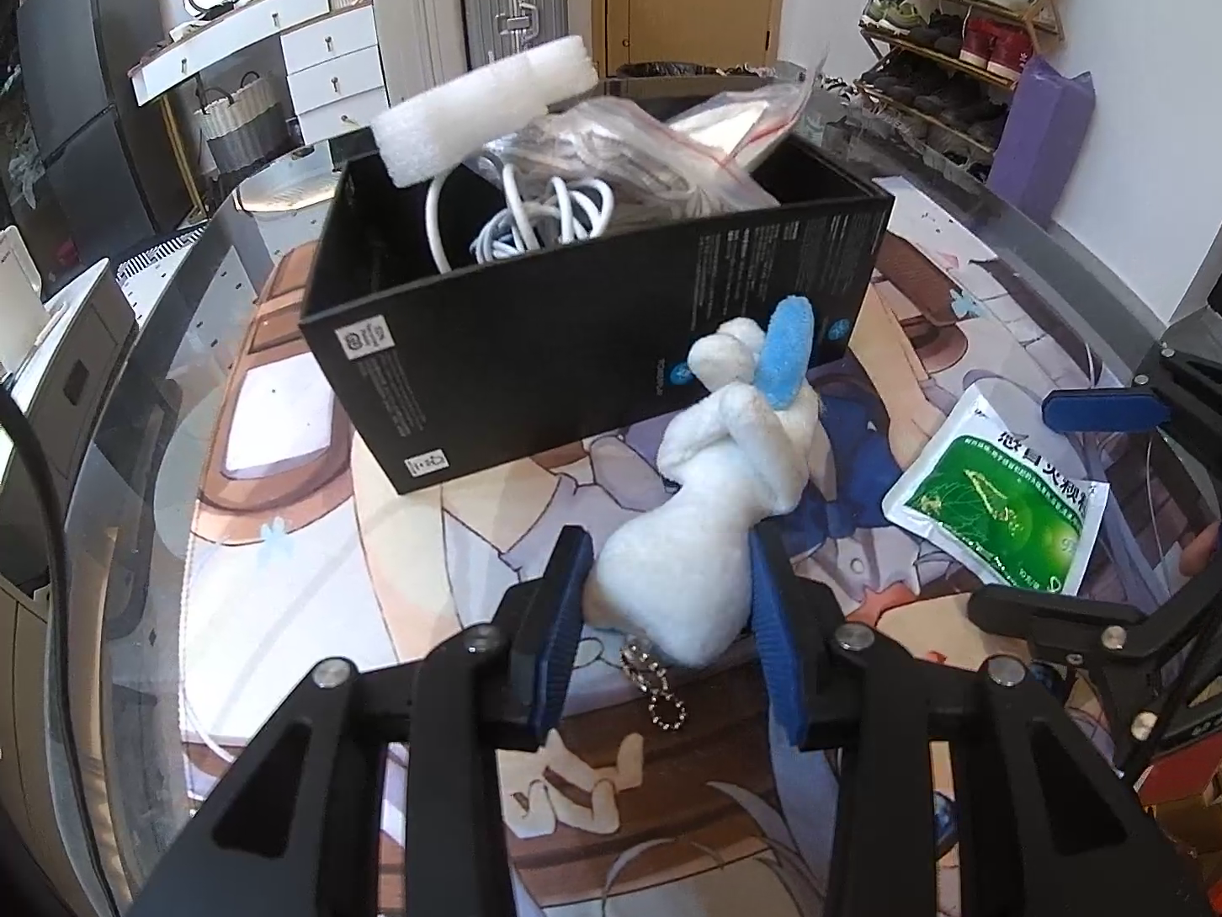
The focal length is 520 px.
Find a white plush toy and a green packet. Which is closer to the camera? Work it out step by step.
White plush toy: at (671, 581), depth ~ 10.3 cm
Green packet: at (979, 493), depth ~ 14.7 cm
Compare the depths: 10.3 < 14.7
Closer: white plush toy
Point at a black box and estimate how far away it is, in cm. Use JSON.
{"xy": [474, 368], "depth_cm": 12.8}
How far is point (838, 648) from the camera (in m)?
0.074
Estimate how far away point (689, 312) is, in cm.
14.6
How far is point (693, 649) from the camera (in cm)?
10.1
